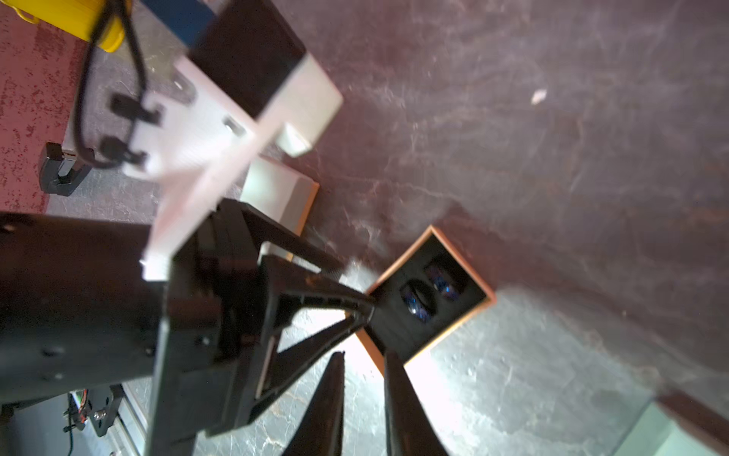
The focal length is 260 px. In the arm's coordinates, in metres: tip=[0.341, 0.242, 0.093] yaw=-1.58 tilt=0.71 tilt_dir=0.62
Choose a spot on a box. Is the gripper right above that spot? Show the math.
Box: at (396, 330)
Where the gripper would land: (410, 324)
Offset right in the image ~ -0.009 m
Offset up in the image ~ -0.004 m
Image right, in the arm's axes = (cos(yaw), sin(yaw)) = (cos(-1.58), sin(-1.58)) = (-0.009, -1.000)
Image up, in the arm's axes = (-sin(yaw), cos(yaw)) = (1.000, -0.009)
Move = offset right * image right + offset up * image up = -0.009 * (-0.009, -1.000) + (-0.004) * (1.000, -0.009) = (-0.004, 0.009) m
Goal = tip + move = (0.341, 0.242) + (-0.004, 0.009) = (0.337, 0.251) m
Length of the move = sqrt((-0.004)**2 + 0.009**2) = 0.010 m
Lined up (within 0.02 m)? 0.010 < 0.02, so yes
